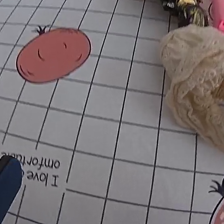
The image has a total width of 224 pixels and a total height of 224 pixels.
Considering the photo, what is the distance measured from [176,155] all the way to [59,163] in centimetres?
8.5

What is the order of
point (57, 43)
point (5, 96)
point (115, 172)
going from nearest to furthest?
point (115, 172) → point (5, 96) → point (57, 43)

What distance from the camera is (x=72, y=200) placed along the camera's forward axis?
16.3 centimetres

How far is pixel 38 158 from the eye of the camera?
17.8 cm

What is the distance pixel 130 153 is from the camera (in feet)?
0.58

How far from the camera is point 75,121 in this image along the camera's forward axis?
0.19 meters

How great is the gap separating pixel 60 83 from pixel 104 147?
69 millimetres

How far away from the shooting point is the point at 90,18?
0.24 metres

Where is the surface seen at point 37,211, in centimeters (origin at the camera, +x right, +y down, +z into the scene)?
(-5.3, 7.1, 16.0)

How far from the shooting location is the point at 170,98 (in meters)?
0.17

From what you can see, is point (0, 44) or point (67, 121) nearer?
point (67, 121)

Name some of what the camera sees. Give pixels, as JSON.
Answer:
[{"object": "cream lace scrunchie", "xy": [215, 88]}]

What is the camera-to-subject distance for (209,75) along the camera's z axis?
144mm

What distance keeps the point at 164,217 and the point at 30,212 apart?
9.2 centimetres

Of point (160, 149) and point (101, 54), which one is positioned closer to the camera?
point (160, 149)

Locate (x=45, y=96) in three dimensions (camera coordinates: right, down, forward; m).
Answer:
(-0.055, -0.013, 0.202)

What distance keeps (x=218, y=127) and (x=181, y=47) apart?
0.214 ft

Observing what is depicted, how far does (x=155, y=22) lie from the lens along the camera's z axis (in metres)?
0.23
